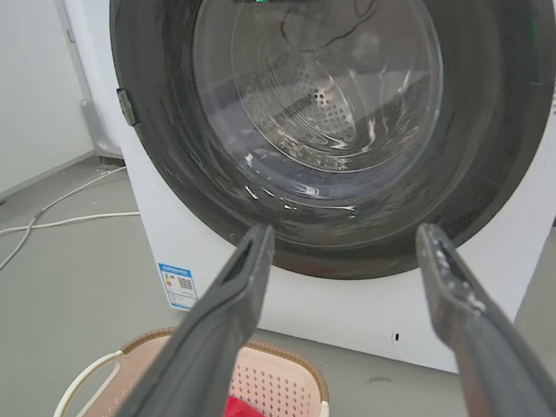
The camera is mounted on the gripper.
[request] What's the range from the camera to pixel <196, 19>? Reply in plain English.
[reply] 17.3 inches.
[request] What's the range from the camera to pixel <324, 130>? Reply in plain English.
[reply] 19.0 inches.
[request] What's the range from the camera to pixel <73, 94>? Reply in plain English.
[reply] 52.9 inches.
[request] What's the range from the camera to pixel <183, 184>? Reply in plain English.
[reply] 21.2 inches.
